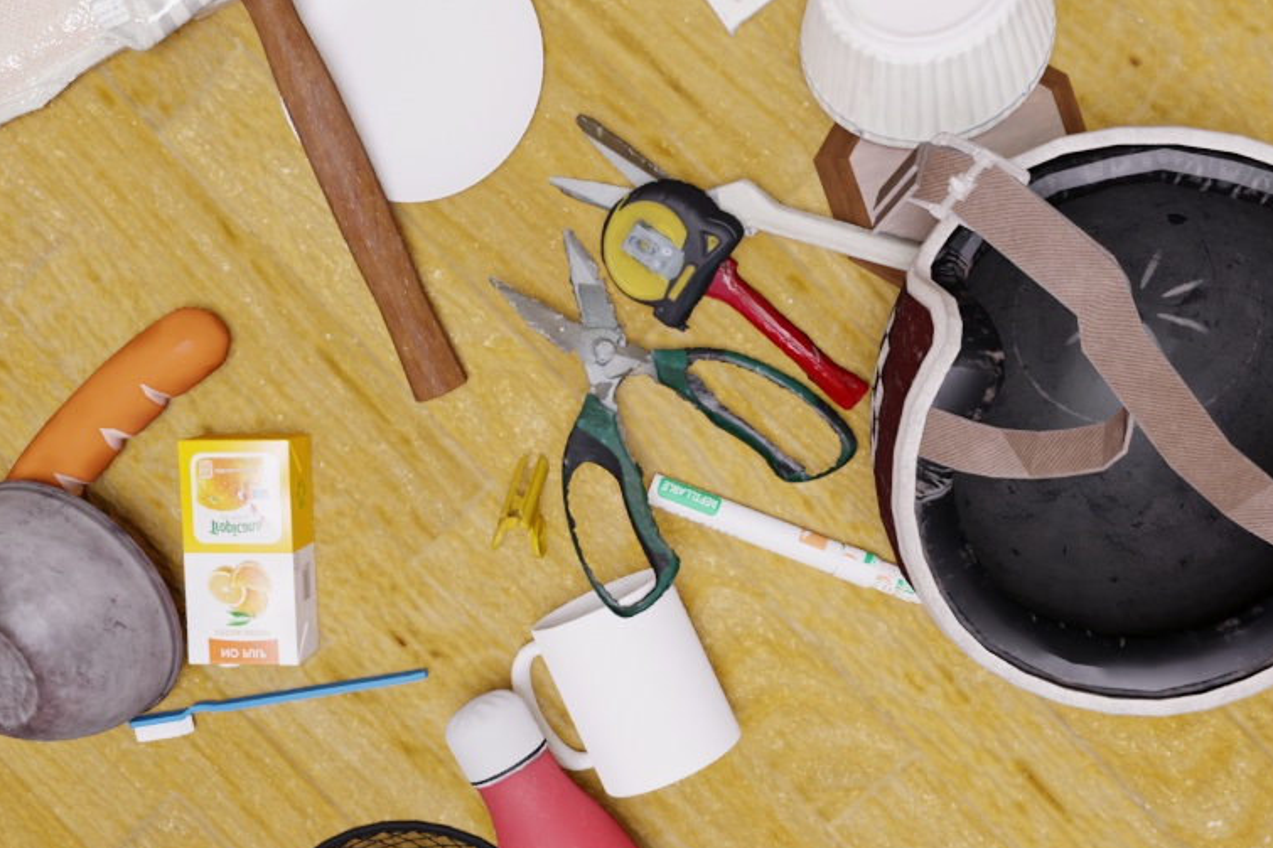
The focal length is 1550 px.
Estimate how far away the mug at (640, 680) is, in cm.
77.9
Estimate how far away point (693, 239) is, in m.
0.744
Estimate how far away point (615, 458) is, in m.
0.751
